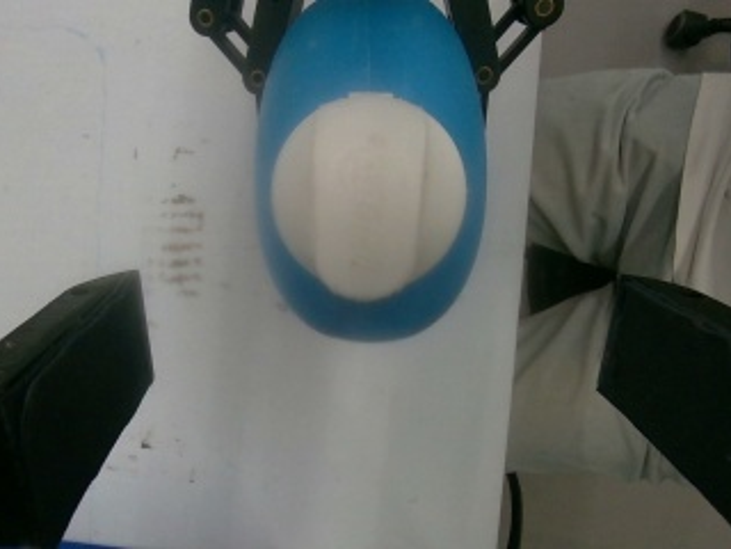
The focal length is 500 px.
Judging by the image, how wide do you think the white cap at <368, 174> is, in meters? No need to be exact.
Around 0.03m across.
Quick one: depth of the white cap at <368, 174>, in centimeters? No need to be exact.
7cm.
